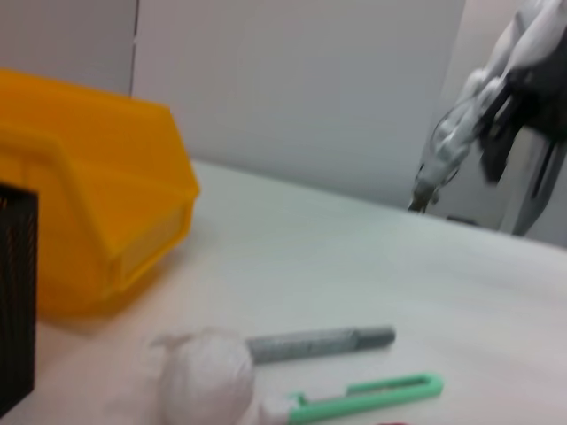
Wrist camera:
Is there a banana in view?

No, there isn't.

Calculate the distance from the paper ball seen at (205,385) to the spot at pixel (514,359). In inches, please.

9.8 inches

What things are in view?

There is a yellow-orange bin, a white crumpled ball, a grey pen-like stick, a long green object, a black textured object at the left edge, a bit of something red at the bottom edge, and a blurry white and black robot arm in the background.

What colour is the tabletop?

White.

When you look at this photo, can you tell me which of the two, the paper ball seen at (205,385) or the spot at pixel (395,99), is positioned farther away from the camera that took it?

The spot at pixel (395,99)

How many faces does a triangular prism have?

A triangular prism has five faces.

